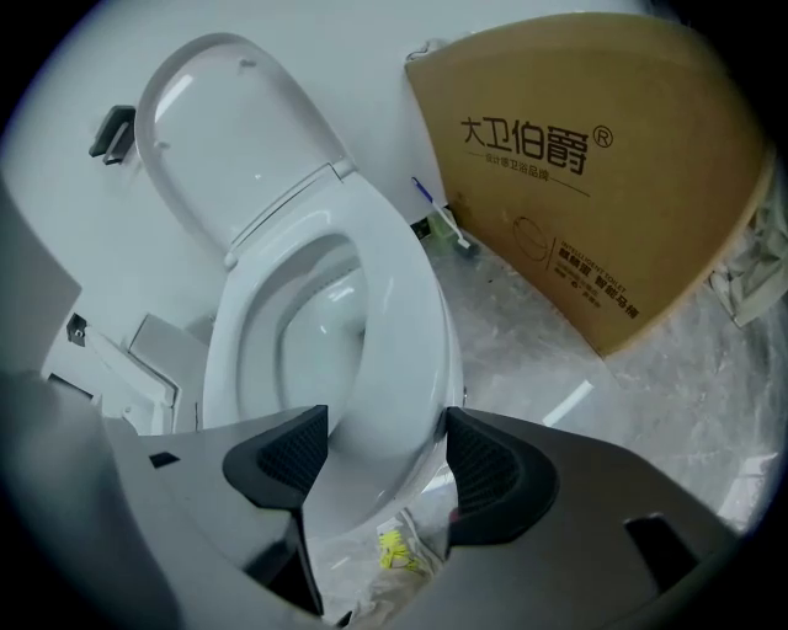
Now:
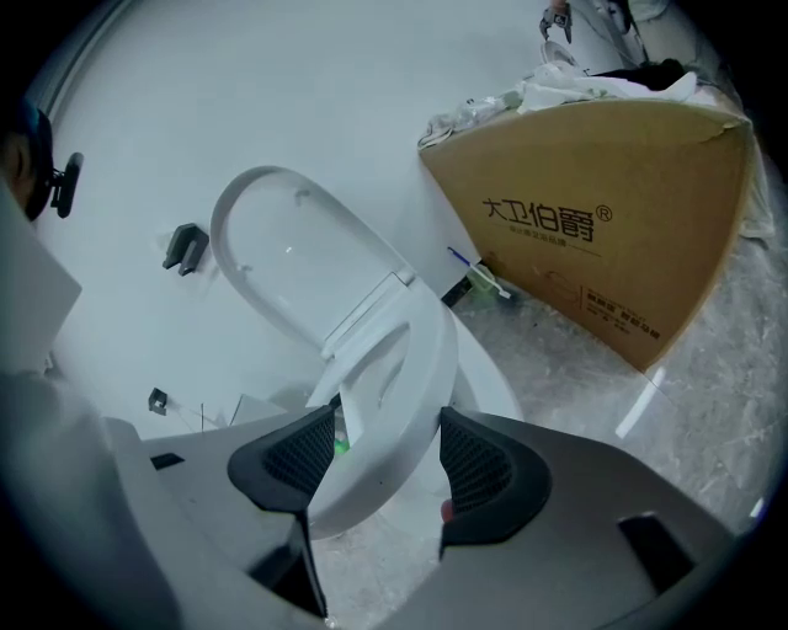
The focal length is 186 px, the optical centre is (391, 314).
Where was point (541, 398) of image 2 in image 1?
[482, 359]
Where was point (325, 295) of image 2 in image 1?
[240, 182]
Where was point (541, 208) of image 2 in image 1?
[526, 127]
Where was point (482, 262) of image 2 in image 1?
[447, 207]
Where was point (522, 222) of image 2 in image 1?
[502, 147]
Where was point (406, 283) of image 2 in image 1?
[341, 176]
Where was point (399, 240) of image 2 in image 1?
[356, 151]
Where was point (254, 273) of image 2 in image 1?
[170, 153]
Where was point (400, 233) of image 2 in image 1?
[359, 143]
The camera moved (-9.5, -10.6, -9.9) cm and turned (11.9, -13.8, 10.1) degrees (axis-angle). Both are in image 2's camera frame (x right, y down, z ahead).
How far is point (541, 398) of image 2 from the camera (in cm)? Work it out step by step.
In image 1: (482, 359)
Lens distortion: too large to triangulate
Depth by eye: about 46.3 cm
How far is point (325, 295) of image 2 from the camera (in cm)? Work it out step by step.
In image 1: (240, 182)
Lens distortion: too large to triangulate
Depth by eye: about 50.5 cm
